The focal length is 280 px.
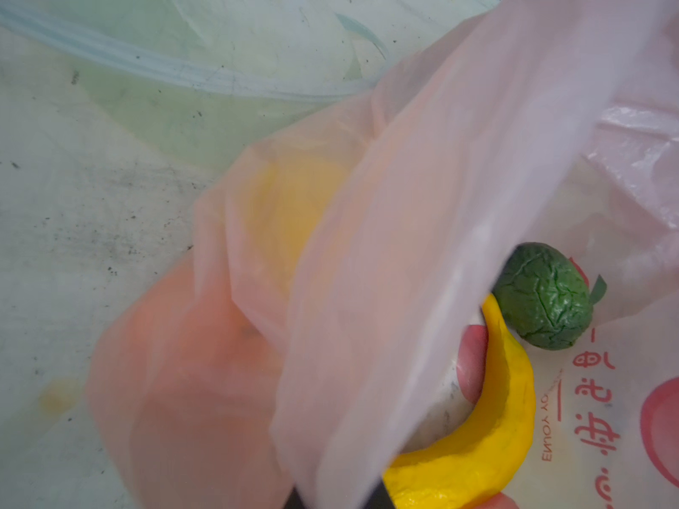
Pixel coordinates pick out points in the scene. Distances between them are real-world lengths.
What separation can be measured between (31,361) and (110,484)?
0.055 metres

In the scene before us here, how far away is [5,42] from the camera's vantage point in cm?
13.9

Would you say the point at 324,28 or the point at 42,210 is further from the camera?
the point at 324,28

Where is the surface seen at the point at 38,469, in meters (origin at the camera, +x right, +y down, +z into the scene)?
(-0.111, 0.075, 0.108)

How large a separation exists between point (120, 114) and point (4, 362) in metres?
0.117

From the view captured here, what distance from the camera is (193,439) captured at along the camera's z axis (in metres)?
0.124

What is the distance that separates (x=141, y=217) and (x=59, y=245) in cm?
3.3

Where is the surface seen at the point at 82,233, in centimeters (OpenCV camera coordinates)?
(-11.8, -0.9, 13.1)

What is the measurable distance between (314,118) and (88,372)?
0.587 ft

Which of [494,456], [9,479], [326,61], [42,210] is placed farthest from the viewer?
[326,61]

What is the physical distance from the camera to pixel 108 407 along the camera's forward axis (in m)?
0.120

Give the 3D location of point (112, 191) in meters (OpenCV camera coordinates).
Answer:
(-0.112, -0.029, 0.140)

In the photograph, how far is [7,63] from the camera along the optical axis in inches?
5.37

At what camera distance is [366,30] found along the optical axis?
0.256 meters

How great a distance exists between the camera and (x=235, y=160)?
0.170 meters

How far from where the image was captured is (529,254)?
0.217 m

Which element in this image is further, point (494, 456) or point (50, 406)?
point (494, 456)

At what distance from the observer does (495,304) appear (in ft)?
0.744

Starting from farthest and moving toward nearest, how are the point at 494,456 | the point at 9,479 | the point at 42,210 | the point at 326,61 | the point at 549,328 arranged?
the point at 326,61 > the point at 549,328 > the point at 494,456 > the point at 42,210 > the point at 9,479

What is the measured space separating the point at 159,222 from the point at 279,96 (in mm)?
113

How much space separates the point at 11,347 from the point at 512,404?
264mm

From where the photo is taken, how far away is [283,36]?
0.699ft
